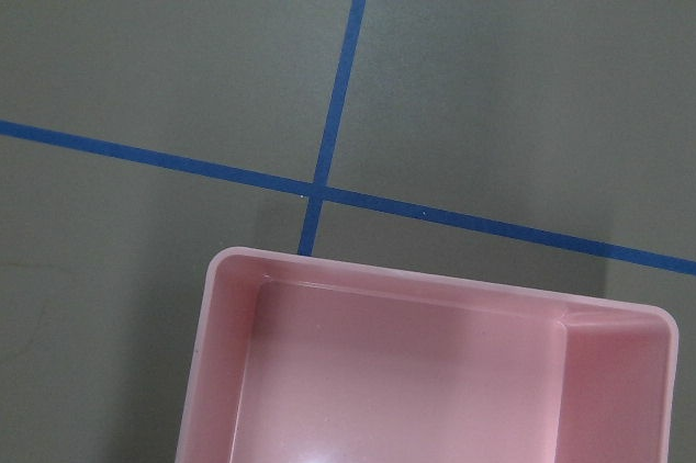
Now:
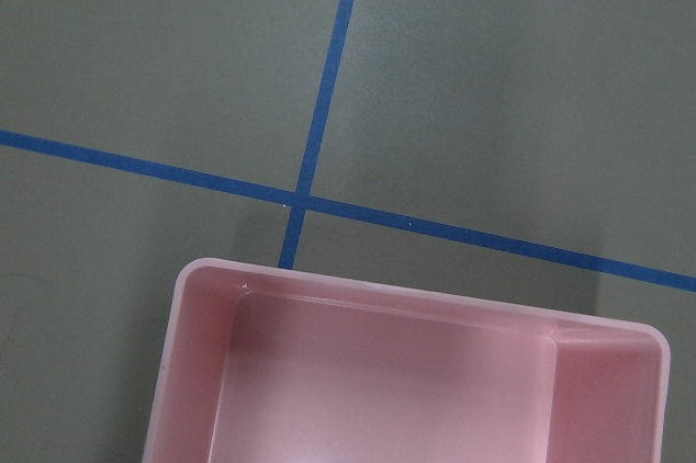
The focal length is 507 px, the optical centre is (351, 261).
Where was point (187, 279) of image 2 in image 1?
[217, 267]
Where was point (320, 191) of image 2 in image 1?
[336, 182]
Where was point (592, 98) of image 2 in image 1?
[600, 88]
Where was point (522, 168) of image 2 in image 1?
[532, 158]
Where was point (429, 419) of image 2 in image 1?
[444, 401]
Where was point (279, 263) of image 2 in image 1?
[298, 252]
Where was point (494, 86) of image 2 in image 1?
[505, 77]
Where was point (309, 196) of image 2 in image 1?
[326, 187]
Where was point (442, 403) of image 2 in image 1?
[457, 385]
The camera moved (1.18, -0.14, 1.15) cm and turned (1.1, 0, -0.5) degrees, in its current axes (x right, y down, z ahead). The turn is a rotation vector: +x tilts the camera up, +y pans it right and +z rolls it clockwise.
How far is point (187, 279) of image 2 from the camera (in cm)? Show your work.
Match in image 1: (217, 267)
Lens distortion: small
With the camera's turn undone = (217, 267) rotated by (-1.1, 0, 0.5) degrees = (217, 276)
Shift in x = 217 - 187 = 30 px
Pixels from centre = 217 - 351 = -134 px
Depth = (focal length * move right - pixels from centre * move ahead) / shift = (507 * 1.18 - (-134) * 1.15) / 30 = (598.26 - (-154.1)) / 30 = 752.36 / 30 = 25.1 cm
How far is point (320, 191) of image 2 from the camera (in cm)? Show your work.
Match in image 1: (336, 182)
Lens distortion: small
With the camera's turn undone = (336, 182) rotated by (-1.1, 0, 0.5) degrees = (337, 192)
Shift in x = 337 - 320 = 17 px
Pixels from centre = 337 - 351 = -14 px
Depth = (focal length * move right - pixels from centre * move ahead) / shift = (507 * 1.18 - (-14) * 1.15) / 17 = (598.26 - (-16.1)) / 17 = 614.36 / 17 = 36.1 cm
